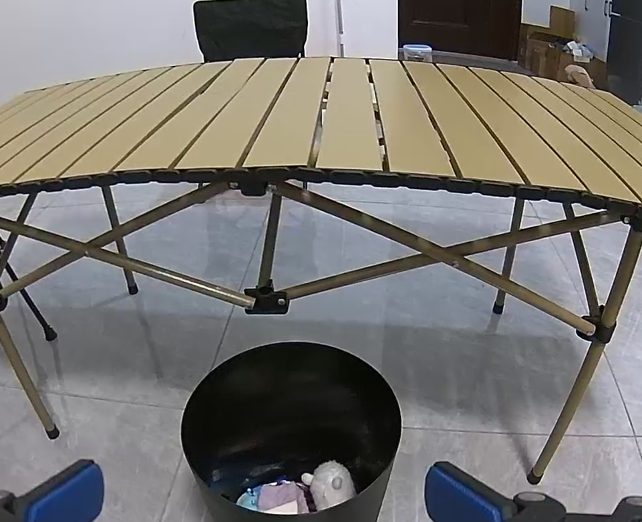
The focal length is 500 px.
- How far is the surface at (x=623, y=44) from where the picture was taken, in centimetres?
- Approximately 239.9 centimetres.
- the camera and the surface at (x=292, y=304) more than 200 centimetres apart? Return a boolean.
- False
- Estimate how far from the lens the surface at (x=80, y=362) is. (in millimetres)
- Roughly 901 millimetres.
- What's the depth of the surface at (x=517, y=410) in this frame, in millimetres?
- Looks like 804 millimetres.
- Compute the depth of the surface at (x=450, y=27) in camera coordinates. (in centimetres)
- About 383.4 centimetres.
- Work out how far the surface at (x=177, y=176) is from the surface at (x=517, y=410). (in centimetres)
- 70.0 centimetres
